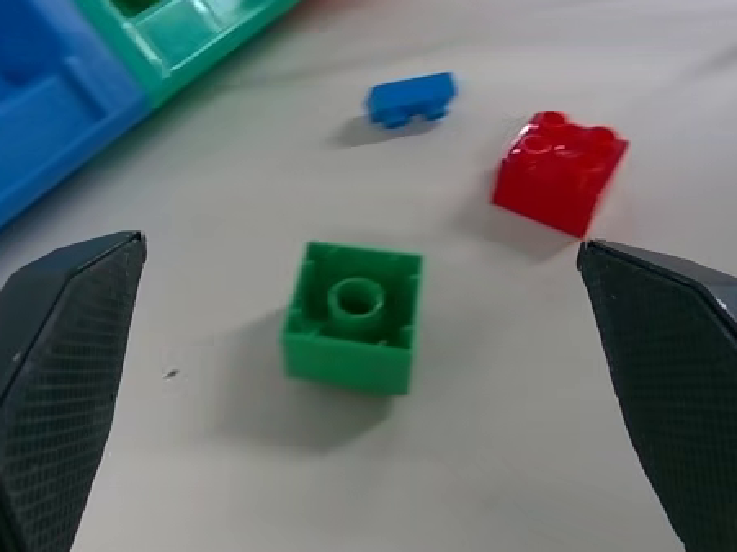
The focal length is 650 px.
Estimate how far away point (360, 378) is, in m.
0.164
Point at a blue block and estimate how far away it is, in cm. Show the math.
Pixel: (422, 97)
Edges: (368, 109), (455, 93)
Size in the image = √((455 − 368)² + (109 − 93)²) = 88 px
Physical size ≈ 3.3 cm
Depth = focal length × physical size / size in the image = 650 × 3.3 / 88 = 24.4 cm
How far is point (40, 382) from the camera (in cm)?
6.5
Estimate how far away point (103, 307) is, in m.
0.084
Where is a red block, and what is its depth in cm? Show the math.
Pixel: (559, 165)
Edges: (533, 220), (578, 125)
Size in the image = √((578 − 533)² + (220 − 125)²) = 105 px
Physical size ≈ 3.5 cm
Depth = focal length × physical size / size in the image = 650 × 3.5 / 105 = 21.7 cm
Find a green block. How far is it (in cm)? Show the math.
Pixel: (348, 330)
Edges: (342, 385), (361, 248)
Size in the image = √((361 − 342)² + (385 − 248)²) = 138 px
Physical size ≈ 3.6 cm
Depth = focal length × physical size / size in the image = 650 × 3.6 / 138 = 17.0 cm
